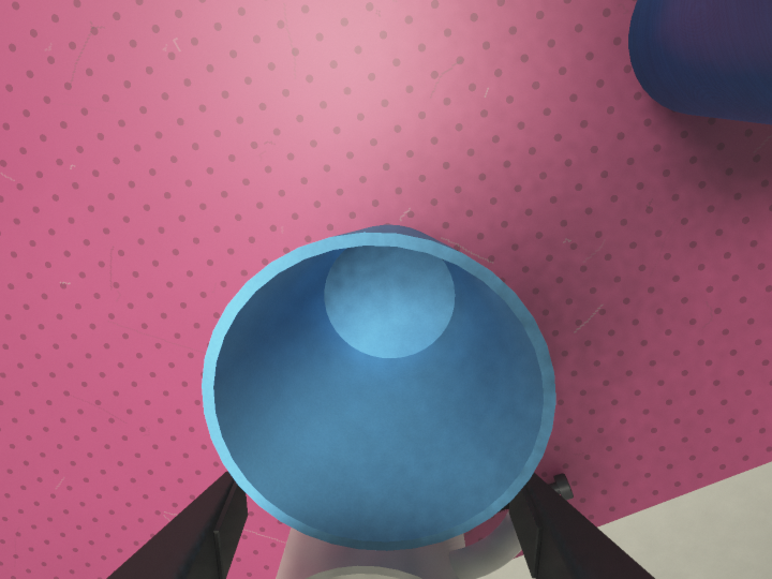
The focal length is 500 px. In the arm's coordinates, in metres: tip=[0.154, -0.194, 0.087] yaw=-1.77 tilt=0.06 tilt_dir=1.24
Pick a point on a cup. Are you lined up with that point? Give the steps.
Cup: at (379, 390)
Where the gripper would land: (387, 384)
Error right in the image ≈ -0.002 m
Error up in the image ≈ 0.012 m
Image right, in the arm's axes = (cos(yaw), sin(yaw)) = (cos(-1.77), sin(-1.77)) = (-0.198, -0.980)
Image up, in the arm's axes = (-sin(yaw), cos(yaw)) = (0.980, -0.198)
Move = error right · image right + error up · image up = -0.002 · (-0.198, -0.980) + 0.012 · (0.980, -0.198) = (0.012, 0.000) m
New position = tip + move = (0.154, -0.194) + (0.012, 0.000) = (0.166, -0.194) m
Length of the move = √(0.012² + 0.000²) = 0.012 m
Lined up (within 0.02 m)? 0.012 < 0.02, so yes
